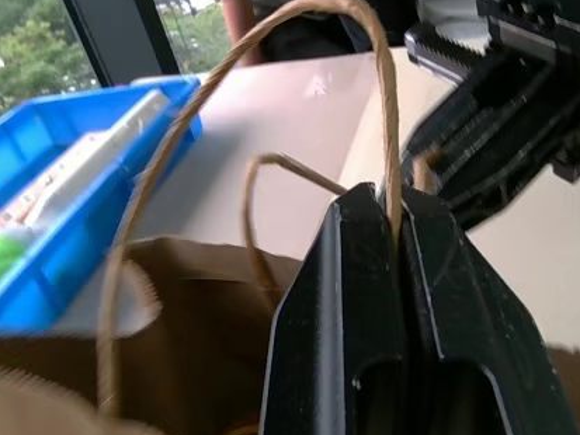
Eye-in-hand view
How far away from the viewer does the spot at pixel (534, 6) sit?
The depth is 0.132 meters.
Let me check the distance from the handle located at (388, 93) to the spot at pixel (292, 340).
~0.041 meters
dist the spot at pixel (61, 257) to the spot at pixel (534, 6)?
Around 0.340 meters, point to point.
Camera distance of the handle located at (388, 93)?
It's roughly 0.083 meters from the lens.
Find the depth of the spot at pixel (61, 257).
It's 0.383 meters away.
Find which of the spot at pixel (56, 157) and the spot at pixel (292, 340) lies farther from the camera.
The farther one is the spot at pixel (56, 157).
